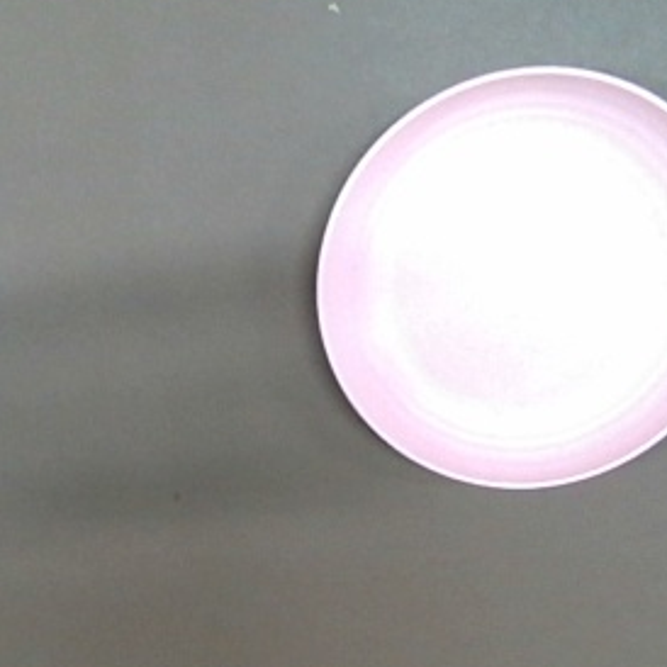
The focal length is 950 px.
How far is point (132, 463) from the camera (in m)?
0.53
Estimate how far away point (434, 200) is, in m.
0.45
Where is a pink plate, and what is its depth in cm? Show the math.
Pixel: (536, 256)
Endpoints: (533, 69), (533, 485)
Apparent size = 485 − 69 = 416 px
Physical size ≈ 19.7 cm
Depth = focal length × physical size ÷ apparent size = 950 × 19.7 ÷ 416 = 45.0 cm
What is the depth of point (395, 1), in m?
0.44
